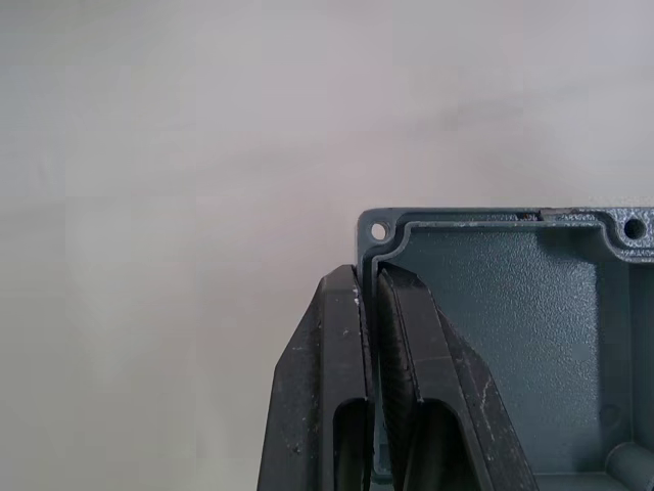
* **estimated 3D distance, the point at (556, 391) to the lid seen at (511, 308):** 24 millimetres
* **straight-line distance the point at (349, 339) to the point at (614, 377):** 81 millimetres
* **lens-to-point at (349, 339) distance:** 67 millimetres
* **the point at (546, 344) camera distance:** 102 millimetres
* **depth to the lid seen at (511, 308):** 102 millimetres
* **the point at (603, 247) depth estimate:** 94 millimetres
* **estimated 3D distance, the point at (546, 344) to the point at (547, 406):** 16 millimetres
